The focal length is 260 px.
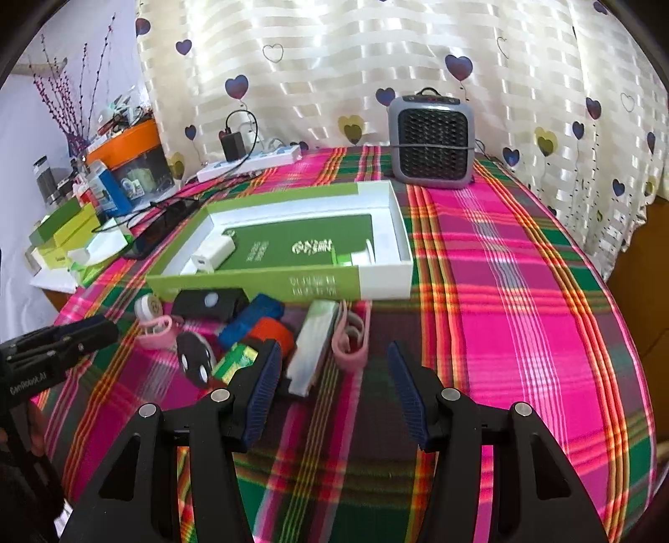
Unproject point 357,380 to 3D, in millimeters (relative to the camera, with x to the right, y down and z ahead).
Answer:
(15, 61, 146)

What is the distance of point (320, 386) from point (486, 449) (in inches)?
4.21

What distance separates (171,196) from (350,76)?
491 mm

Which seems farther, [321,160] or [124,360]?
[321,160]

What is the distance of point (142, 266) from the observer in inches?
11.32

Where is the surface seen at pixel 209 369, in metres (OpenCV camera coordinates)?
(-0.075, 0.055, 0.138)

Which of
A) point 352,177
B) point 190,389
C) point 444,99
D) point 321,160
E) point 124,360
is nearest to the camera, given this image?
point 190,389

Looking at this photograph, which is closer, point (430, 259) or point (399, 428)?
point (399, 428)

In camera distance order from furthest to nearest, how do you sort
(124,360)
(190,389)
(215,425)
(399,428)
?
(124,360)
(190,389)
(399,428)
(215,425)

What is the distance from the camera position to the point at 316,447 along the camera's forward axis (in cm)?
11.8

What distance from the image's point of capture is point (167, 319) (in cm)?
18.2

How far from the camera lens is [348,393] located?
14.1cm

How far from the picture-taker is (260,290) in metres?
0.19

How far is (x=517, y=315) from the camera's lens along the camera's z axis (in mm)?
158

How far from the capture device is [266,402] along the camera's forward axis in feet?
0.28

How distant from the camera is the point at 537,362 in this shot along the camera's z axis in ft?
0.42

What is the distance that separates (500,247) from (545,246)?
0.07 meters

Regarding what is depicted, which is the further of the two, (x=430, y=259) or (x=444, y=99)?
(x=444, y=99)

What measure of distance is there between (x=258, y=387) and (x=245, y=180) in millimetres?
465

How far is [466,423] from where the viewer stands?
0.06m

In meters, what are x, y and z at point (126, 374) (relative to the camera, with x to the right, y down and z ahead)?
(-0.182, 0.083, 0.160)

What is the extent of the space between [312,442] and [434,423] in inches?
3.24

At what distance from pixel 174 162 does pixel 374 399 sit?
2.223 ft
